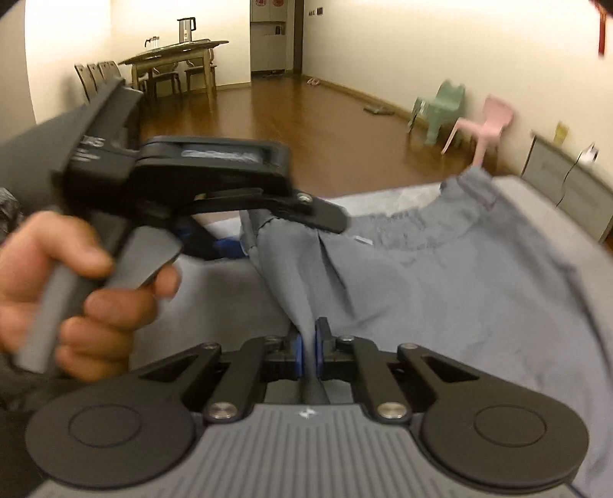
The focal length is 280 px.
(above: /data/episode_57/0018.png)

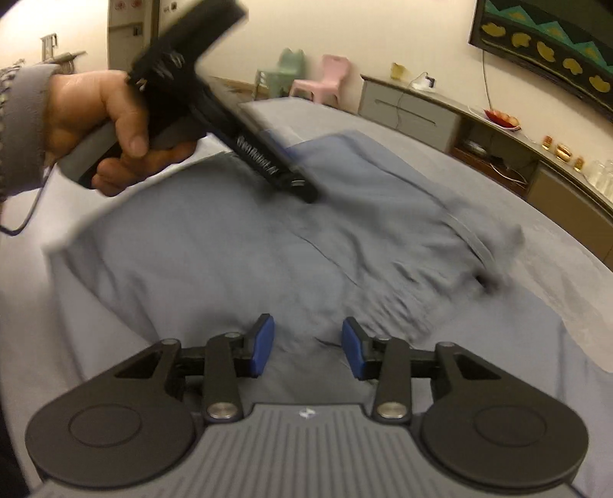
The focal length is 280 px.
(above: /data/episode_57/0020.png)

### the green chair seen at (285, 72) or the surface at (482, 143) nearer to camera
the surface at (482, 143)

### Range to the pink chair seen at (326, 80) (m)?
2.01 m

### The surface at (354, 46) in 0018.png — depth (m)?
2.79 m

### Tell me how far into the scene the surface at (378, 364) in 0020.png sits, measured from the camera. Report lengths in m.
0.09 m

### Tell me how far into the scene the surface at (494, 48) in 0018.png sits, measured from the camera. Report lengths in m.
1.32 m

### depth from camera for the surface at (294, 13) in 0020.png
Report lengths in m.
1.82 m

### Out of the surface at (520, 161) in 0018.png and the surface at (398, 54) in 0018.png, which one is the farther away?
the surface at (398, 54) in 0018.png

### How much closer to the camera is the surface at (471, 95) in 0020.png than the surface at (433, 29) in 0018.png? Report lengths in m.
0.36 m

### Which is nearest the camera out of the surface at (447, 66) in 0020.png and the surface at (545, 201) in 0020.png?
the surface at (545, 201) in 0020.png

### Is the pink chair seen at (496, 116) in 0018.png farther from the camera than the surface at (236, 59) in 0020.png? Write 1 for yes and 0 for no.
0

